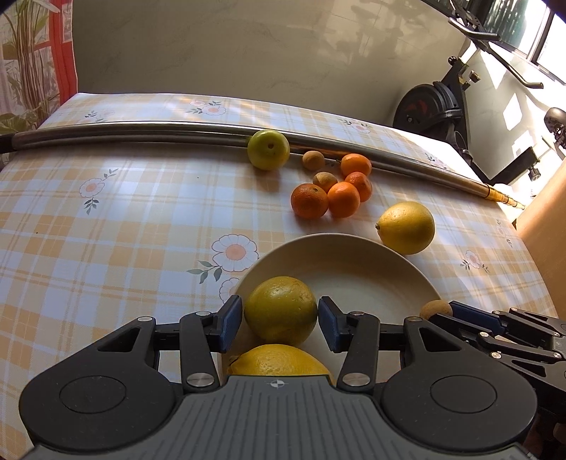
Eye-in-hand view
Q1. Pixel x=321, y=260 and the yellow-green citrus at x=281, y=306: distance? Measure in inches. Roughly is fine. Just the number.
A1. 4

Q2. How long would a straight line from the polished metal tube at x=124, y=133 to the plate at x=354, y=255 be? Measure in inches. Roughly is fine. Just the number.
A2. 12

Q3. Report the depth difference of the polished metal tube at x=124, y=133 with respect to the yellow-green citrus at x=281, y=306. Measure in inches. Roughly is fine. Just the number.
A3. 5

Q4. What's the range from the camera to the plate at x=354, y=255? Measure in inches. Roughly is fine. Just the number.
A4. 9

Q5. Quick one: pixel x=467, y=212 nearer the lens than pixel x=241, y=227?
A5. No.

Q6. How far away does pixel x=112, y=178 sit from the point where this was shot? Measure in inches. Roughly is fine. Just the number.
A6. 10

